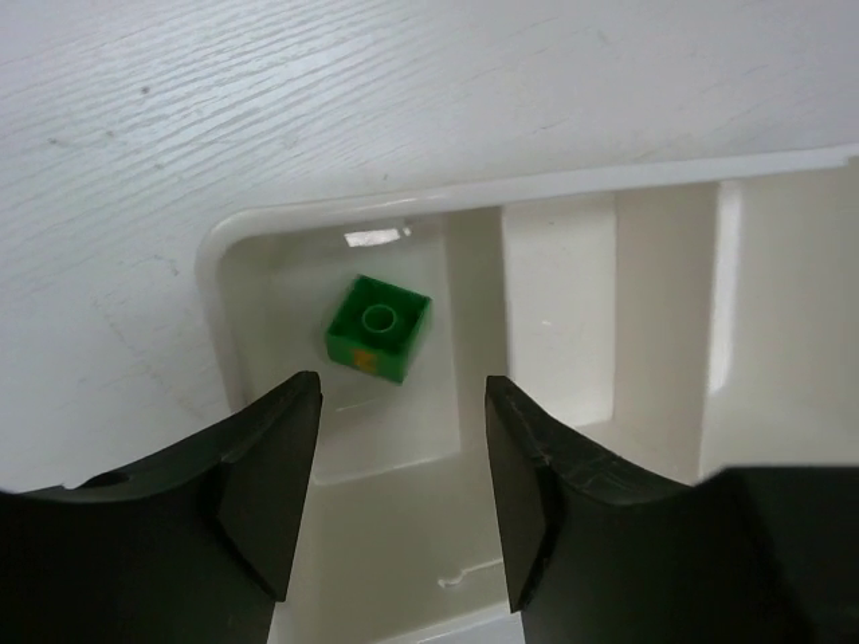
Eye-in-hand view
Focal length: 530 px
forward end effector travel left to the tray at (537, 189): 38 mm
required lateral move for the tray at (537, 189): right
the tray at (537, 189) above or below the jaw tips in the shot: above
